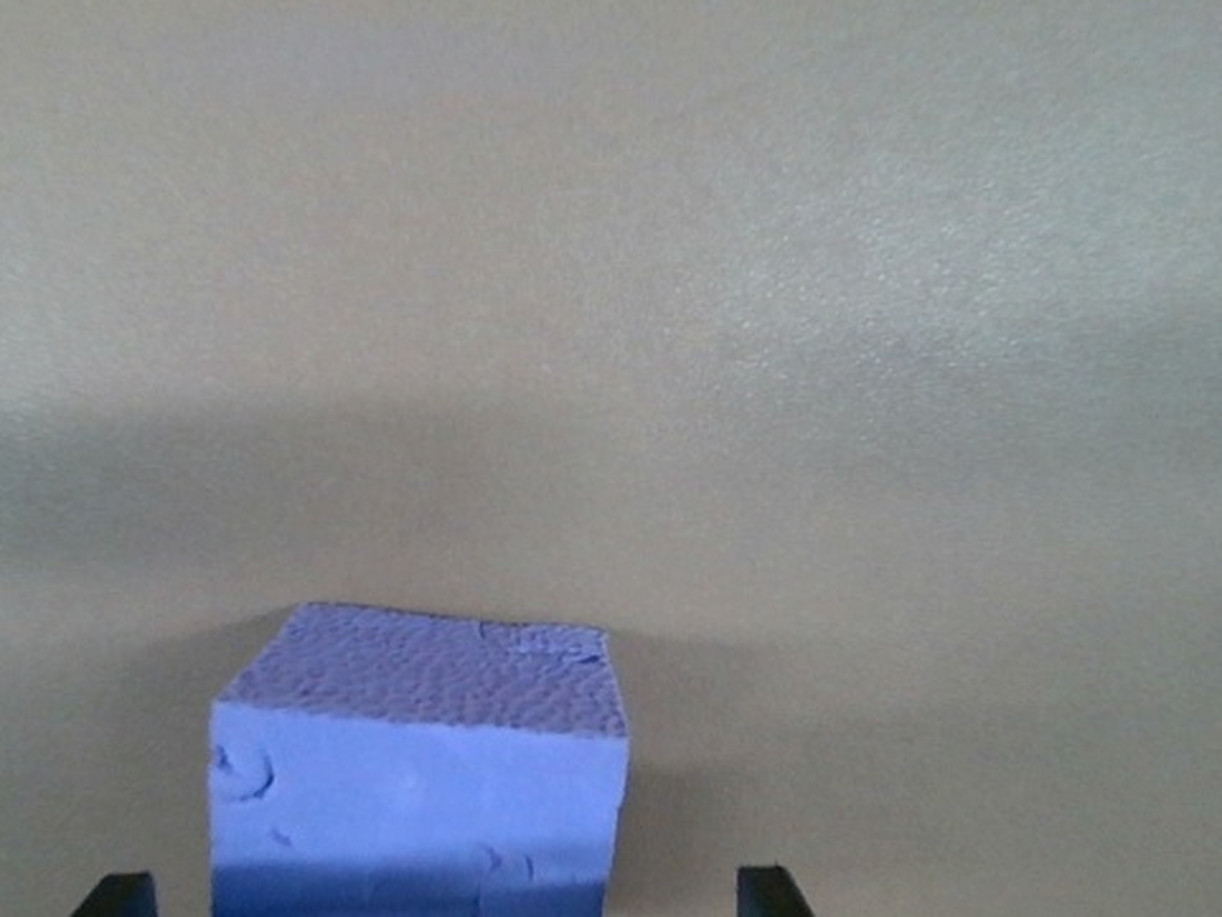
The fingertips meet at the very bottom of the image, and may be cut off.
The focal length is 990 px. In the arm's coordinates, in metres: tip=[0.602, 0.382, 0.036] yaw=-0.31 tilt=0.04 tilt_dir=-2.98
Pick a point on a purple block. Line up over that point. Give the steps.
Purple block: pixel (415, 887)
Where the gripper would land: (452, 882)
Offset right in the image ≈ -0.002 m
Offset up in the image ≈ 0.013 m
Image right, in the arm's axes = (cos(yaw), sin(yaw)) = (cos(-0.31), sin(-0.31)) = (0.952, -0.305)
Image up, in the arm's axes = (-sin(yaw), cos(yaw)) = (0.305, 0.952)
Move = offset right × image right + offset up × image up = -0.002 × (0.952, -0.305) + 0.013 × (0.305, 0.952) = (0.002, 0.013) m
Goal = tip + move = (0.602, 0.382) + (0.002, 0.013) = (0.604, 0.395) m
Distance to move = √(0.002² + 0.013²) = 0.013 m
Already lined up (within 0.02 m)? 0.013 < 0.02, so yes
